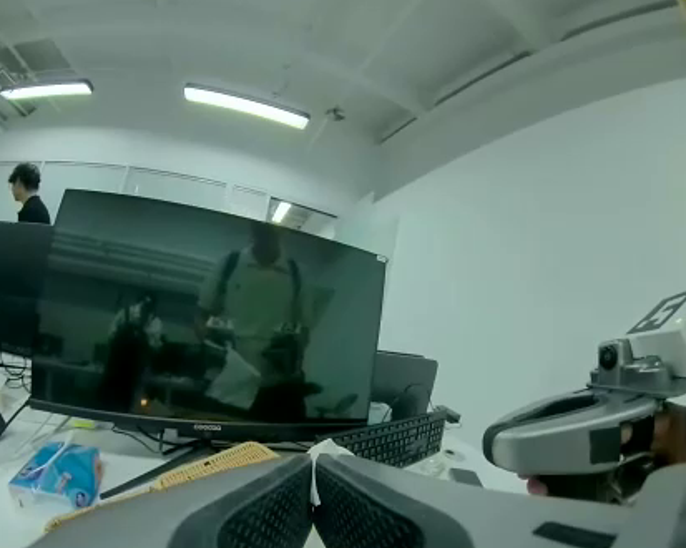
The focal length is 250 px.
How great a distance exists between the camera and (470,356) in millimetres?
1465

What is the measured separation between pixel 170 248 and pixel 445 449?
0.843 meters

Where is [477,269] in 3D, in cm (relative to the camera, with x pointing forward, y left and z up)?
(163.6, -89.8, 5.3)

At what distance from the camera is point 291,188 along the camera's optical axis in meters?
3.002

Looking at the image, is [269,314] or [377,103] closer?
[269,314]

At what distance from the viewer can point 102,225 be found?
293mm

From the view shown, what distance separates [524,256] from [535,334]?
46.0 centimetres

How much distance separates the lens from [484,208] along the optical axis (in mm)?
1727

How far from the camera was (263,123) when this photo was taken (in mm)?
2868

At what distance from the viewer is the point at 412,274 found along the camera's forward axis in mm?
2179

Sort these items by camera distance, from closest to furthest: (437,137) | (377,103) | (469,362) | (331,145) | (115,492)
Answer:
(115,492)
(469,362)
(437,137)
(377,103)
(331,145)

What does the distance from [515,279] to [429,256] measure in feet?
2.538

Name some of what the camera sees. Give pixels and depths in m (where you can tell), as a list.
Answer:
- monitor [210, 326]: 0.347 m
- tissue [313, 459]

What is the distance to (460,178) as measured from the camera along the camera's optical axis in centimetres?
199.8

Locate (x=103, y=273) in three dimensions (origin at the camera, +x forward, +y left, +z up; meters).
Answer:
(0.282, 0.355, 0.021)

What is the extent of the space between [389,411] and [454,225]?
69.01 inches

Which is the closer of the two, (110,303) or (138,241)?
(110,303)

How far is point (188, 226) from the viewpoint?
0.362 m
